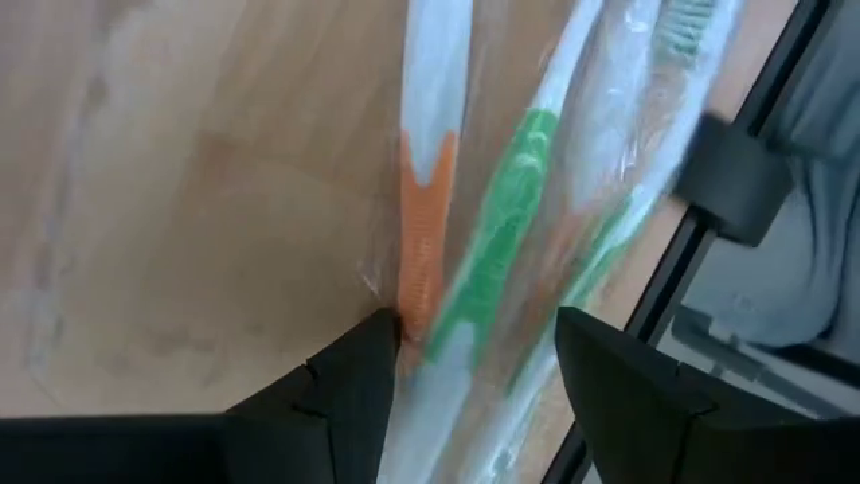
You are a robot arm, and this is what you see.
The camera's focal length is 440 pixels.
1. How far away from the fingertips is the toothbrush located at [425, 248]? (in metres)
0.022
